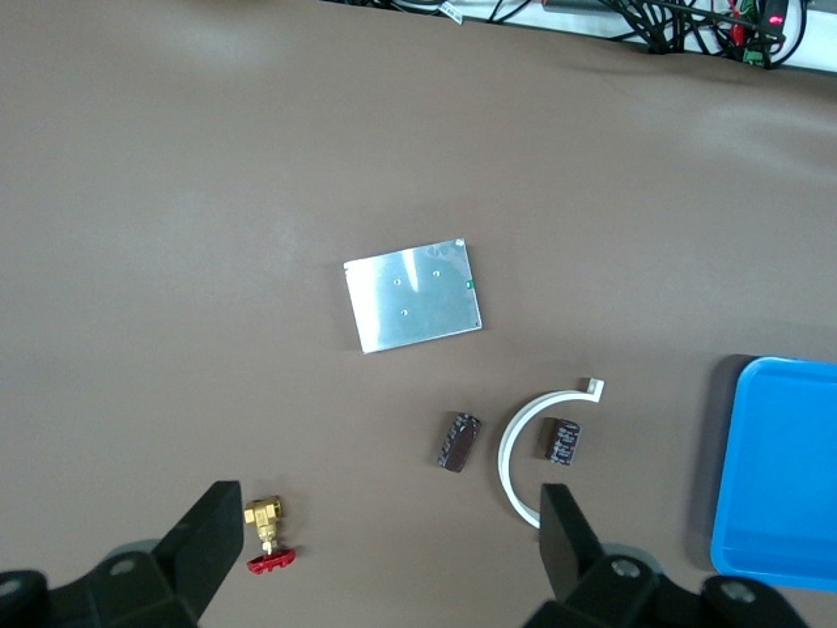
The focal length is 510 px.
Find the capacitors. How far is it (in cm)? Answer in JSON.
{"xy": [458, 441], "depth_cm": 56.1}
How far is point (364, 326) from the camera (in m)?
0.537
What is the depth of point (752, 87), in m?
0.589
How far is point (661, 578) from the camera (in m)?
0.105
